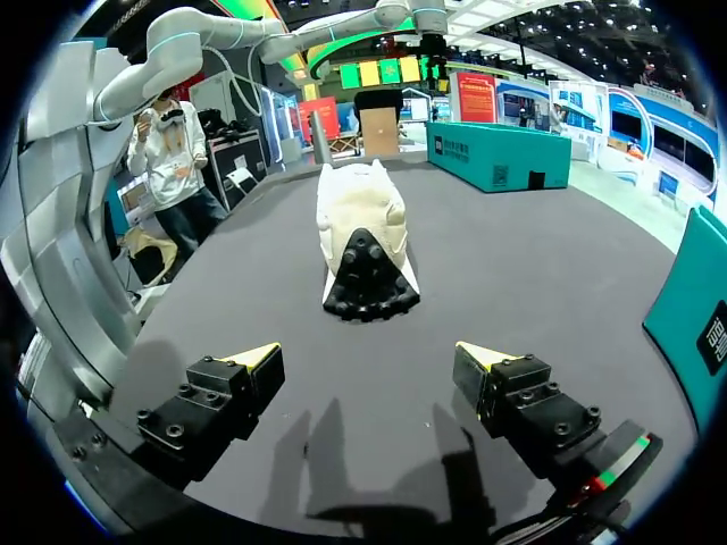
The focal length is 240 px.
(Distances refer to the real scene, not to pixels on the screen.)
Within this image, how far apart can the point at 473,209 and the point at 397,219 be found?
0.861 feet

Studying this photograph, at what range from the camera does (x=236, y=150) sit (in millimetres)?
1907

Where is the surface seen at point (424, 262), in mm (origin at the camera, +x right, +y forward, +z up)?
(66, 280, -2)

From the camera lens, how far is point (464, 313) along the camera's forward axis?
8.08 inches

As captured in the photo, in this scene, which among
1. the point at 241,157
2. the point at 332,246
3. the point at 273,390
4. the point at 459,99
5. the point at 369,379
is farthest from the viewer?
the point at 459,99

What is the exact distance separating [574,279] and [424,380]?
21.8 centimetres

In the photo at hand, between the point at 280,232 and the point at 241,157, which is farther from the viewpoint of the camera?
the point at 241,157

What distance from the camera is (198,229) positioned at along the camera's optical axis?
1.152 metres

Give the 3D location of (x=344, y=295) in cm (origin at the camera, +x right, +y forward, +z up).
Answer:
(-2.1, 20.9, -3.0)

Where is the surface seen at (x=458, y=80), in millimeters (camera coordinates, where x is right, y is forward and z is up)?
(2227, 4427, 4504)

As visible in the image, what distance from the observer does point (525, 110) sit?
4.041 m

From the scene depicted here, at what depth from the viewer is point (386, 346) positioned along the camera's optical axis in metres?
0.189

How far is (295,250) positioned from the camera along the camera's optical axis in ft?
1.140

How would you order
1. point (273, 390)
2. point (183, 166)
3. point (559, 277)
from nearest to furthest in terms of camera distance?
1. point (273, 390)
2. point (559, 277)
3. point (183, 166)

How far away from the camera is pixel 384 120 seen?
167.98 inches

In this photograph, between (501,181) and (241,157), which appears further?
(241,157)

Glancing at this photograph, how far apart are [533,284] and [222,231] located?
0.576 m

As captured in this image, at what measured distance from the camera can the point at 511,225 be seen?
0.330m

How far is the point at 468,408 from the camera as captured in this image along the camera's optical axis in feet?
0.432

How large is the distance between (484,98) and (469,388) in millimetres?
6699

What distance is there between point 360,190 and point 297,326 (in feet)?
0.455

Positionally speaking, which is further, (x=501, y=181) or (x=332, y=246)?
(x=501, y=181)

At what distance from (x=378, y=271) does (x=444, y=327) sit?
0.077 m
